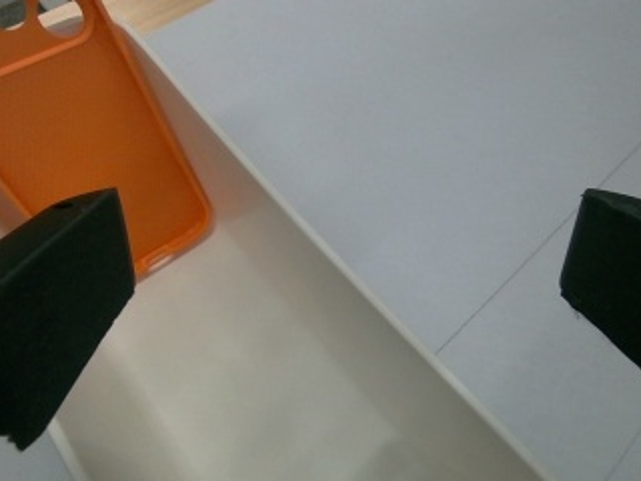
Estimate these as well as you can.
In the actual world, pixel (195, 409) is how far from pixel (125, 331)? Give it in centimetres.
Best guess: 5.4 centimetres.
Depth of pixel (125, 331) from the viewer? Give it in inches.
Roughly 8.6 inches.
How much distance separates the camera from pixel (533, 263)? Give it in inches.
Looks like 9.9 inches.
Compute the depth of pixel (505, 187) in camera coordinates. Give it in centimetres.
27.4 centimetres.
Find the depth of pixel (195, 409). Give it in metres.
Roughly 0.203 metres from the viewpoint.
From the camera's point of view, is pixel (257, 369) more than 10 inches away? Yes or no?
No
